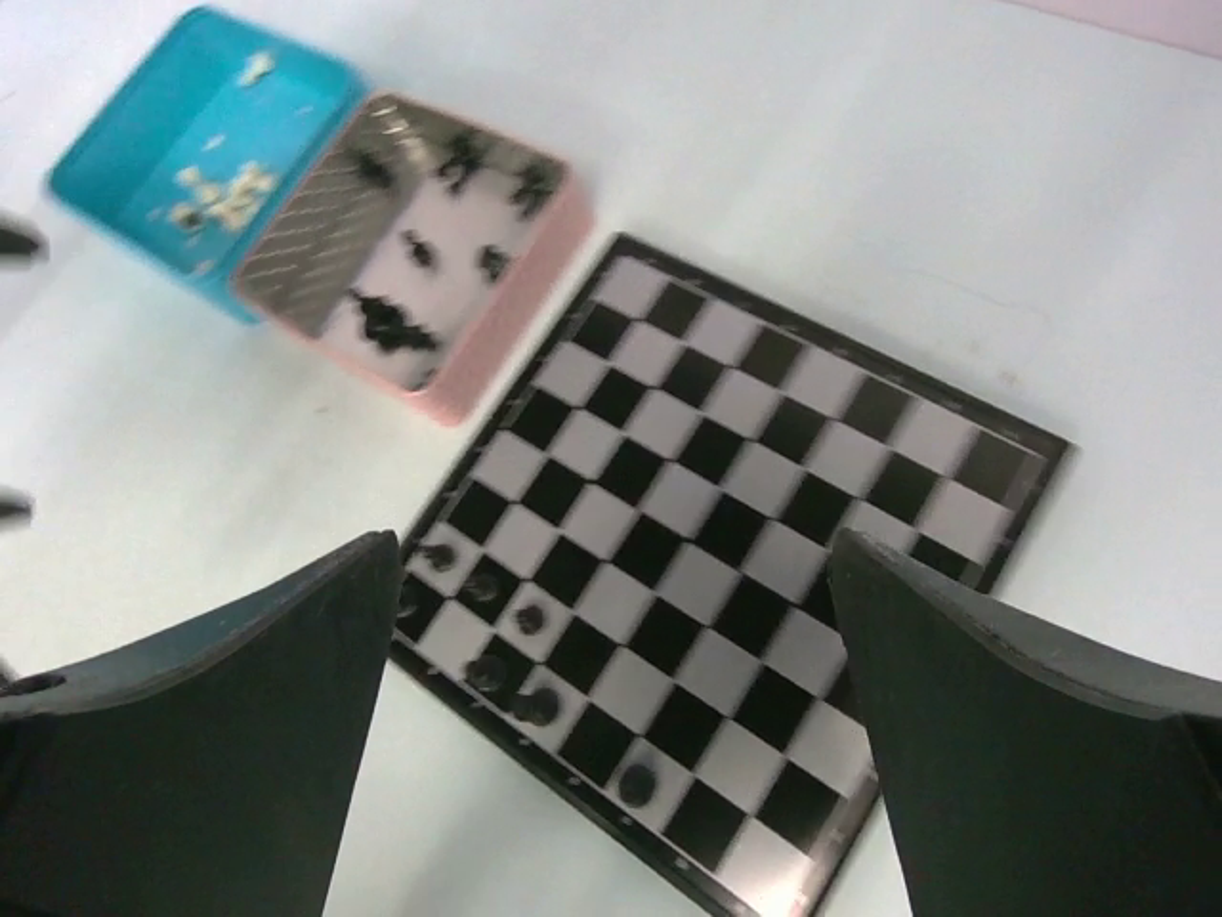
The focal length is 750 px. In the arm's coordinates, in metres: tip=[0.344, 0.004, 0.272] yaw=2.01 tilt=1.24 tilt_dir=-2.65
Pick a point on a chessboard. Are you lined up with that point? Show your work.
Chessboard: pixel (617, 602)
Going straight down, the gripper lands at: (699, 659)
Error right in the picture ~ -0.041 m
Error up in the picture ~ 0.029 m
Picture right, in the arm's axes = (cos(yaw), sin(yaw)) = (cos(2.01), sin(2.01)) = (-0.425, 0.905)
Picture up, in the arm's axes = (-sin(yaw), cos(yaw)) = (-0.905, -0.425)
Move = error right * picture right + error up * picture up = -0.041 * (-0.425, 0.905) + 0.029 * (-0.905, -0.425) = (-0.009, -0.049) m
New position = tip + move = (0.344, 0.004) + (-0.009, -0.049) = (0.335, -0.045) m
Length of the move = sqrt((-0.009)**2 + (-0.049)**2) = 0.050 m
Lined up (within 0.02 m)? 0.050 >= 0.02, so no
